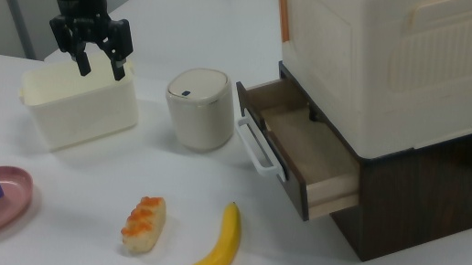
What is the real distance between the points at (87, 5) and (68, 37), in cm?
12.0
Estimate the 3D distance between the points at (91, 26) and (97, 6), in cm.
3.8
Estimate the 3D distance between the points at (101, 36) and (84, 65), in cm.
9.1
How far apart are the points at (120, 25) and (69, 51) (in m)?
0.130
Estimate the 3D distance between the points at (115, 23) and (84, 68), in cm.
12.9
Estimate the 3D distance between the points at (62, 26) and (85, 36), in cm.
5.1
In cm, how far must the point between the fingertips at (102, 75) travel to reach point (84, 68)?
3.6
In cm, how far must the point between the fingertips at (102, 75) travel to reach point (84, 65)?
3.8
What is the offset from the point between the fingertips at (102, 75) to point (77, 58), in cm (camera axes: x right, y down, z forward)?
-4.1, -2.8, -1.1
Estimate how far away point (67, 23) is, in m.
0.901
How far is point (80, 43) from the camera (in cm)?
92.2
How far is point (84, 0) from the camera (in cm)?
83.9
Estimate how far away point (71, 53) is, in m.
0.933
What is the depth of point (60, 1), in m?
0.846
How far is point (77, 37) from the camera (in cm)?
90.0
